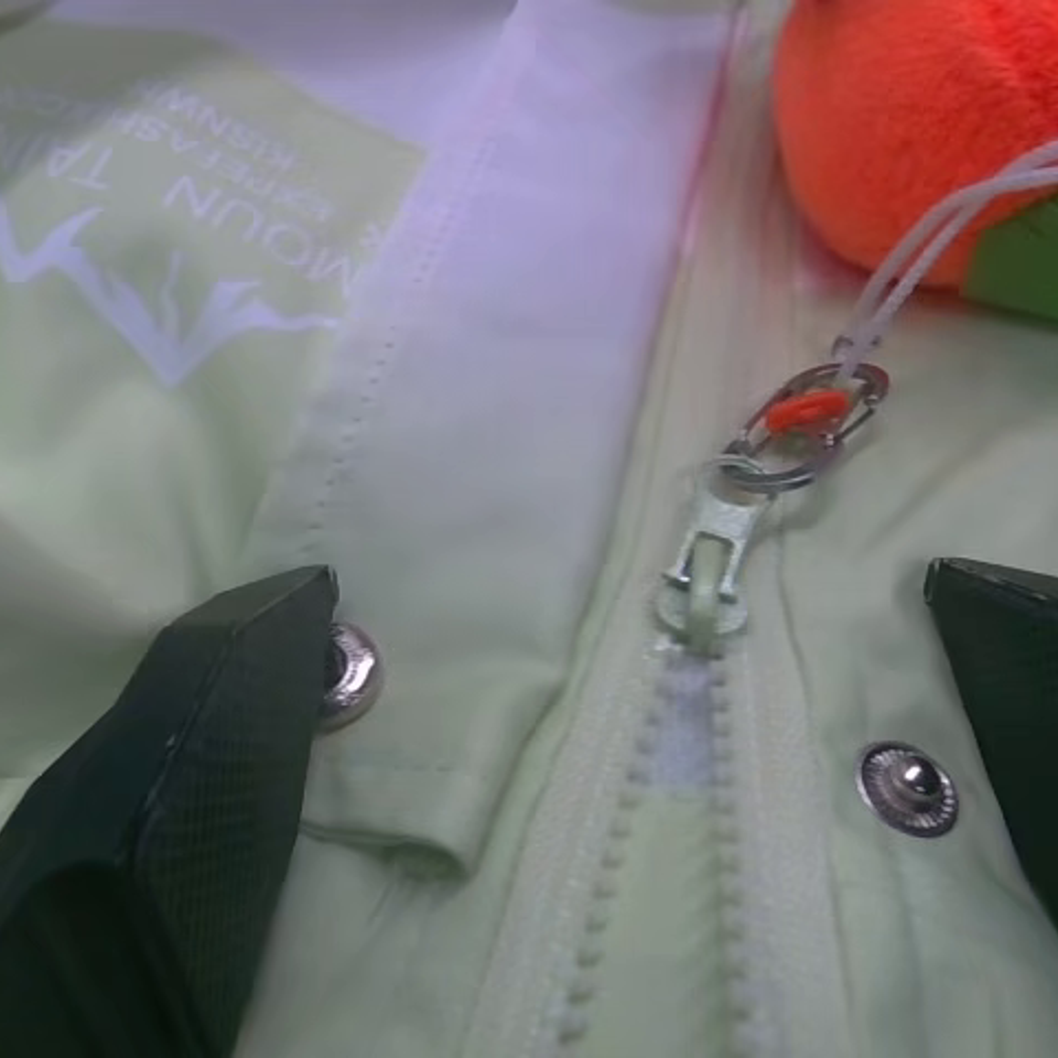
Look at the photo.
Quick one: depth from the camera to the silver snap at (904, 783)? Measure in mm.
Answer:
The depth is 89 mm.
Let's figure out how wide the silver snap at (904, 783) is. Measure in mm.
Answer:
Approximately 11 mm.
